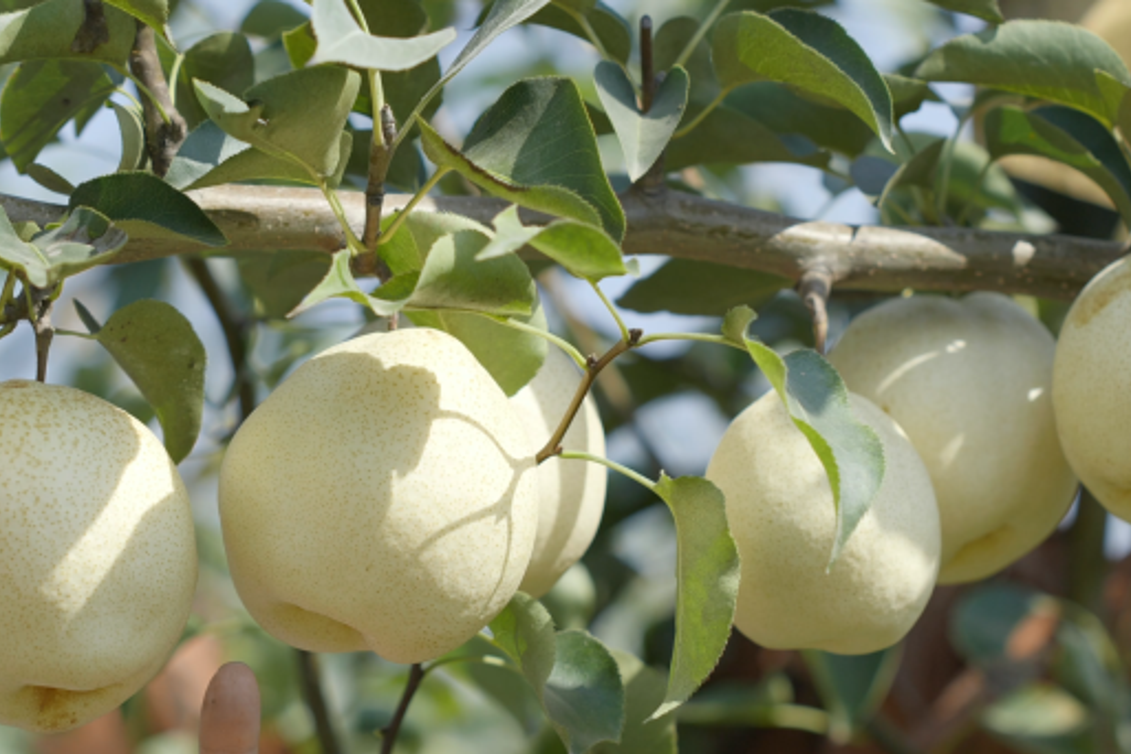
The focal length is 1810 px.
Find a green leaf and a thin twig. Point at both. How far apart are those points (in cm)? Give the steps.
Green leaf: at (821, 424), depth ≈ 46.1 cm
Thin twig: at (157, 102), depth ≈ 53.8 cm
Offset across the image ≈ 20.3 cm
Depth offset = 53.8 - 46.1 = 7.7 cm
Total distance = sqrt(offset across the image^2 + depth offset^2) = sqrt(20.3^2 + 7.7^2) = 21.7 cm
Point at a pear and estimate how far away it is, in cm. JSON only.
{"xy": [31, 550], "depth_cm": 44.9}
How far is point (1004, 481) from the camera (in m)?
0.584
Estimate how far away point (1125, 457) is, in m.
0.542
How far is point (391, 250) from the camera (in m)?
0.503
